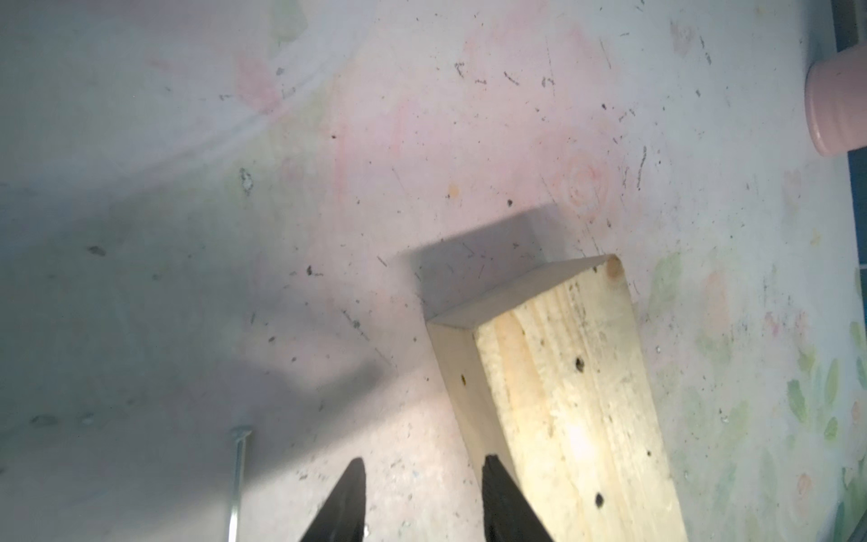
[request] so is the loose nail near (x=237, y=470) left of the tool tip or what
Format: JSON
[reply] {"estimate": true}
